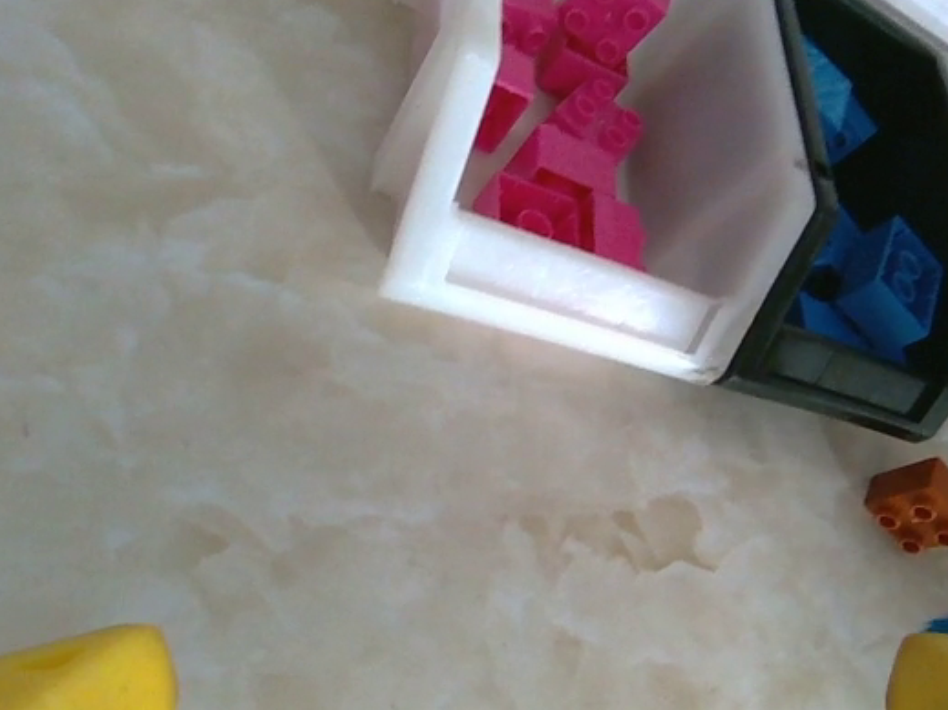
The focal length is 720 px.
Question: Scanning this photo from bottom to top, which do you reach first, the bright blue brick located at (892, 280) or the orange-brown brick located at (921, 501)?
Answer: the orange-brown brick

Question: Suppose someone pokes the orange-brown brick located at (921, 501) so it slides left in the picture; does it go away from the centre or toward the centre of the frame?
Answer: toward the centre

